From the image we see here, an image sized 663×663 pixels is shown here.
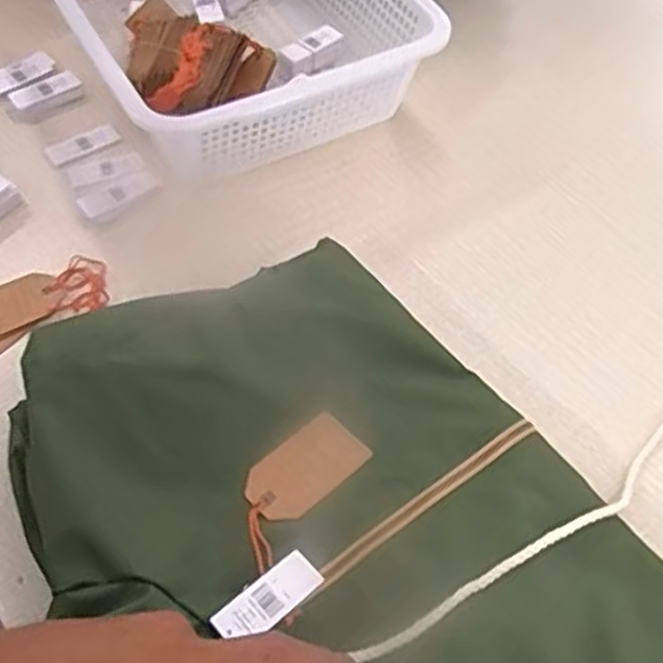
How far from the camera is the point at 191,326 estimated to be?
0.643 m

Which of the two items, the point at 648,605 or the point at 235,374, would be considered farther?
the point at 235,374

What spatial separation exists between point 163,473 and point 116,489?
0.037m

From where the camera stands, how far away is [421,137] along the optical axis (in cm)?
92.7

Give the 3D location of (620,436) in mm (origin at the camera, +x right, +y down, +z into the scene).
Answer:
(265, 97, 710)

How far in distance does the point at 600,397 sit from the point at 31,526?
0.512 metres

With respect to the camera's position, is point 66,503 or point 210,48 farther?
point 210,48

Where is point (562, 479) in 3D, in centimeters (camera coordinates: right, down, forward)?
(18.2, 11.7, 61.2)

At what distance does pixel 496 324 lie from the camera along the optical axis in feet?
2.566

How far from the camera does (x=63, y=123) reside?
2.969 ft

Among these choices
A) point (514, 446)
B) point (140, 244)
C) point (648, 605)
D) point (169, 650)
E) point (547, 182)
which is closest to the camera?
point (169, 650)

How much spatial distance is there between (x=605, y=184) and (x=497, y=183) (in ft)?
0.435

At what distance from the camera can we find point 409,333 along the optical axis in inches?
27.01

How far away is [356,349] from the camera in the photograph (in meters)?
0.675

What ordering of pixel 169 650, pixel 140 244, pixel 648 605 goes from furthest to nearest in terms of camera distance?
pixel 140 244
pixel 648 605
pixel 169 650

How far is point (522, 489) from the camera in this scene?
0.599 metres

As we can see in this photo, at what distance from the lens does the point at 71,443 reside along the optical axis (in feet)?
1.927

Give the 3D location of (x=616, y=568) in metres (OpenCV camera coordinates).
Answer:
(0.210, 0.174, 0.571)

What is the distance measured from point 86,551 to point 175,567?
0.066 meters

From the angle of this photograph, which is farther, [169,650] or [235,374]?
[235,374]

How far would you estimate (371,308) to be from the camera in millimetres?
694

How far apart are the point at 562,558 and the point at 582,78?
0.765 meters

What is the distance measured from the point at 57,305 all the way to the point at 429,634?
46.9 cm
